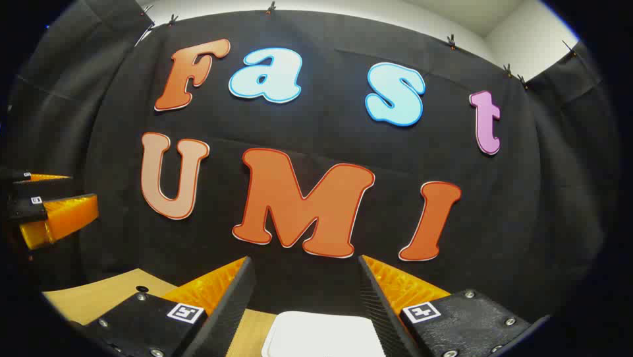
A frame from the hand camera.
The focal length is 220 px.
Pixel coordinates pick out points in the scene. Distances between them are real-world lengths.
how far apart point (363, 225) and point (274, 301)
=> 42.8 cm
Find the real distance, not the image one, between point (166, 255) and point (452, 61).
=> 143.9 cm
Looking at this photo, what's the depth of point (452, 61)?
=> 60.9 cm
What distance separates point (363, 225) from the camera?
=> 59.0 cm
Could you check if point (274, 301) is closer to the camera than 80 cm?
=> Yes
More than 80 cm between the camera and point (240, 214)?
=> No
